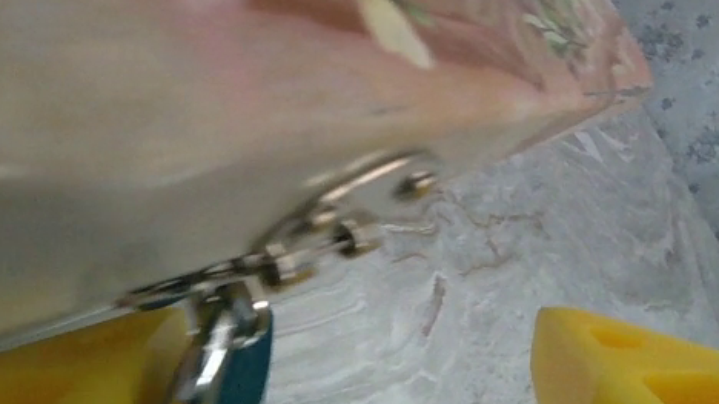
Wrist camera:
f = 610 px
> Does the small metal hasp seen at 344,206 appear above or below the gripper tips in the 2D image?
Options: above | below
above
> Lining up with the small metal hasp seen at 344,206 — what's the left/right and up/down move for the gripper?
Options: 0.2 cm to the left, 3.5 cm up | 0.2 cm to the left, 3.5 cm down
0.2 cm to the left, 3.5 cm up
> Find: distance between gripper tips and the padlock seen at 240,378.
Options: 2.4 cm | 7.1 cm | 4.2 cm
2.4 cm
